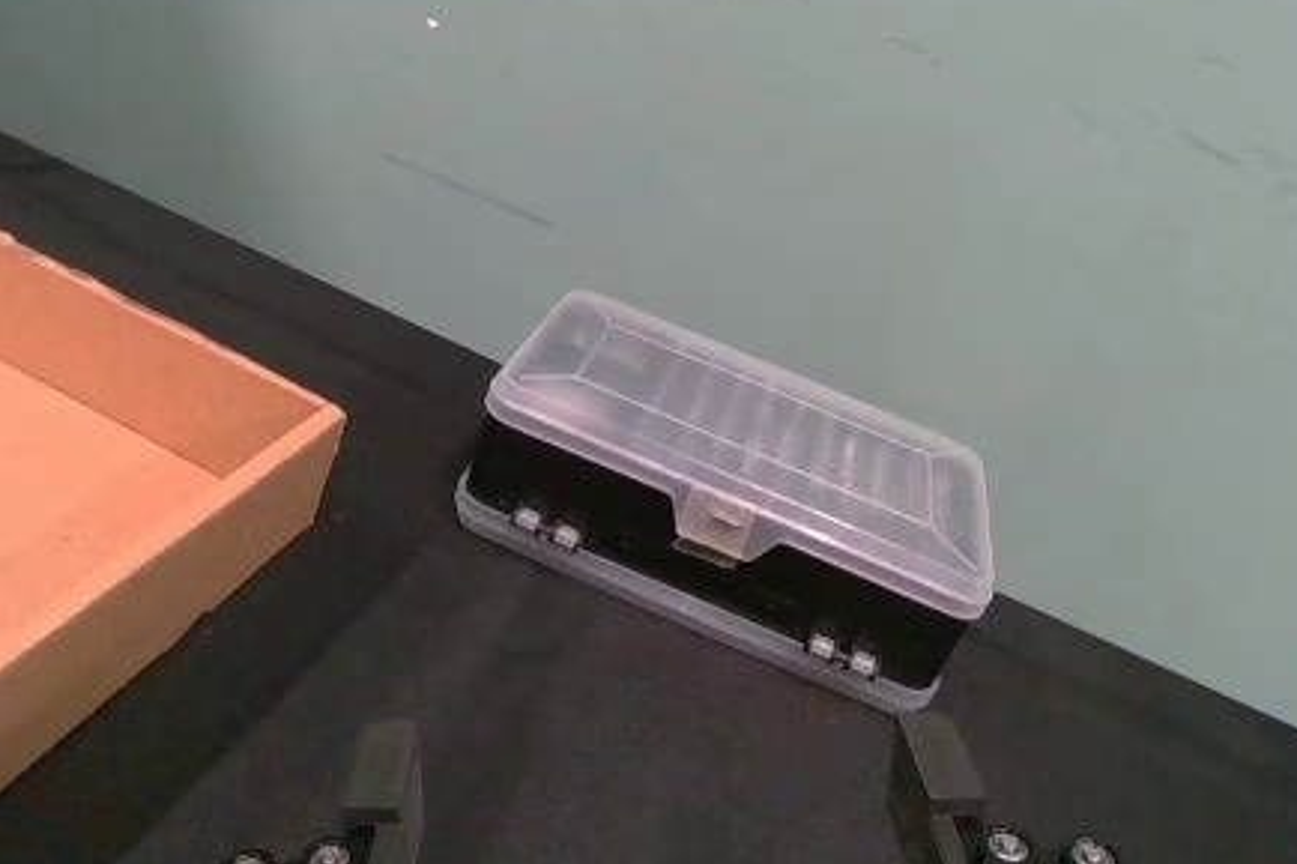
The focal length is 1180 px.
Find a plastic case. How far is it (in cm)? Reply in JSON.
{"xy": [745, 503], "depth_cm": 33.5}
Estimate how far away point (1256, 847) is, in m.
0.350
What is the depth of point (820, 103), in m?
0.647
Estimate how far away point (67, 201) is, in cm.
45.9
